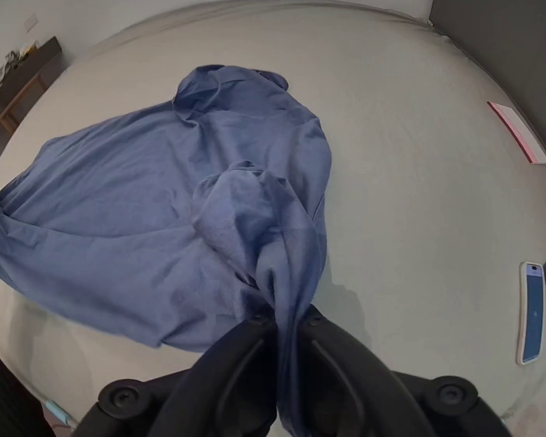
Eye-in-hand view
Operator: Where along the depth axis is the shirt at (155, 197), counting from the camera in centimetres?
Robot: 24.1 cm
Operator: Range to the spot at pixel (315, 328) in centimetres?
Robot: 8.5 cm
Operator: How far from the shirt at (155, 197) is the spot at pixel (466, 295) in centimetres?
Robot: 38.6 cm
Operator: Please estimate how far the spot at pixel (182, 270) lies from the spot at pixel (332, 286). [centimetres]
Robot: 14.3 cm
